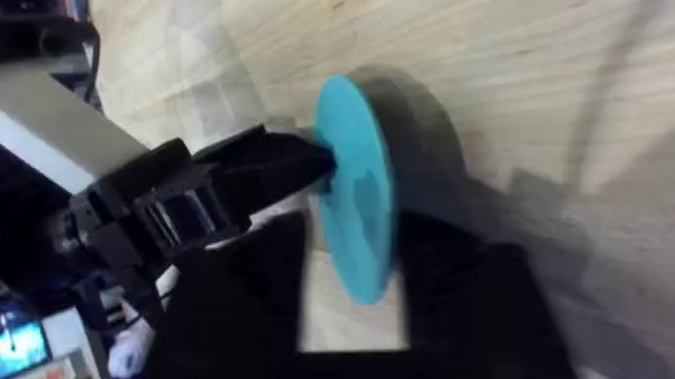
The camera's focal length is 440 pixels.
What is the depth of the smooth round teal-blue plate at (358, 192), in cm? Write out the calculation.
Physical size: about 10.8 cm
Edge pixels: (349, 80), (362, 302)
Size in the image = sqrt((362 - 349)^2 + (302 - 80)^2) = 222 px
Depth = focal length * physical size / size in the image = 440 * 10.8 / 222 = 21.4 cm
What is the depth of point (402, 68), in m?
0.206
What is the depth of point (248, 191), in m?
0.232
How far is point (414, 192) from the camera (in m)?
0.222
